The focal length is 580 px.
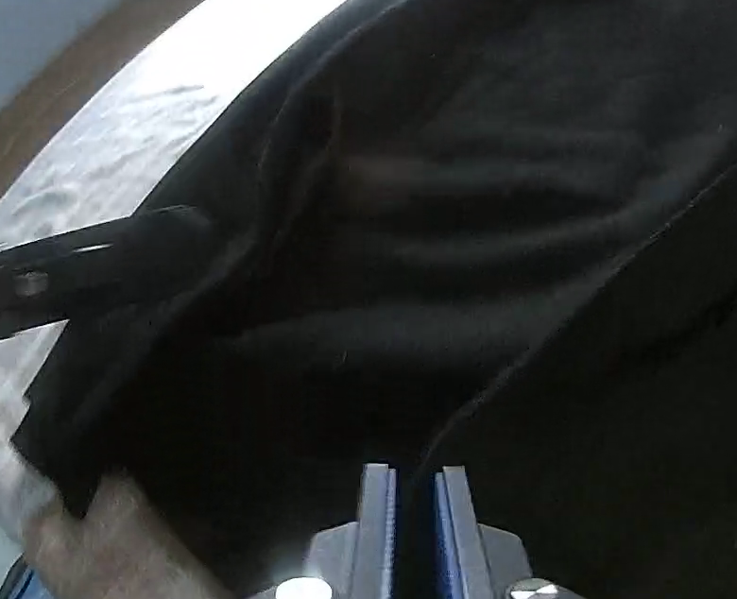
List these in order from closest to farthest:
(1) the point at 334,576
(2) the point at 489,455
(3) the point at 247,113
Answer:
(1) the point at 334,576, (2) the point at 489,455, (3) the point at 247,113

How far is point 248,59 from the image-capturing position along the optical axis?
0.412 m

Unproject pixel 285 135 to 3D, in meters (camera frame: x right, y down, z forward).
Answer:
(-0.036, -0.071, 0.246)

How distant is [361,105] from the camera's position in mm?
256

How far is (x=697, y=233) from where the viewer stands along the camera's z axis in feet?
0.481

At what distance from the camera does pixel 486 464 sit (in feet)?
0.460

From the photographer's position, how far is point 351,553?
9.0cm

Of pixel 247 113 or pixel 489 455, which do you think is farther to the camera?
pixel 247 113

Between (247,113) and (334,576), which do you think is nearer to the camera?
(334,576)

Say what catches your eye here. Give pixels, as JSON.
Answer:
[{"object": "garment", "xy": [582, 192]}]

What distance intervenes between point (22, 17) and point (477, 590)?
300.4 centimetres

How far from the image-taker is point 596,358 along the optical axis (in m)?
0.146

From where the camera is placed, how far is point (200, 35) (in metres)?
0.525

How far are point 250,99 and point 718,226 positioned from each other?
226 millimetres

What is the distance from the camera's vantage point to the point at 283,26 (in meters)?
0.431

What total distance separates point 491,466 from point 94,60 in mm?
2410

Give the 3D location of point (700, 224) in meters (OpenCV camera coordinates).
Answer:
(0.094, -0.022, 0.147)

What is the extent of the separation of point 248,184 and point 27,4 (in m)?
2.814
